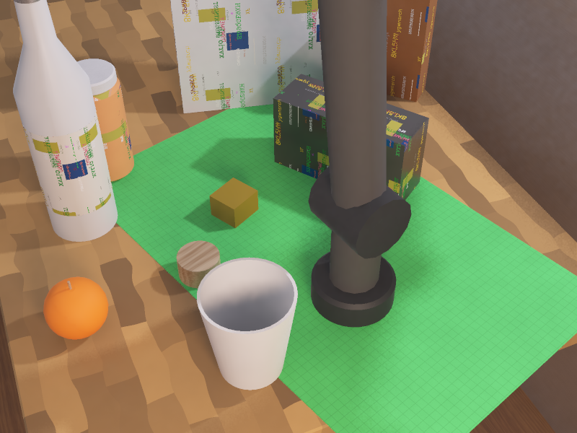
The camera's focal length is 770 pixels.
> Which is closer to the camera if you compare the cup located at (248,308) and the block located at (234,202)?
cup
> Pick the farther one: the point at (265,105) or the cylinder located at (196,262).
point at (265,105)
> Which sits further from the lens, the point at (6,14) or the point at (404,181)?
point at (6,14)
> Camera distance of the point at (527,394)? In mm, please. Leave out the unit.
1603
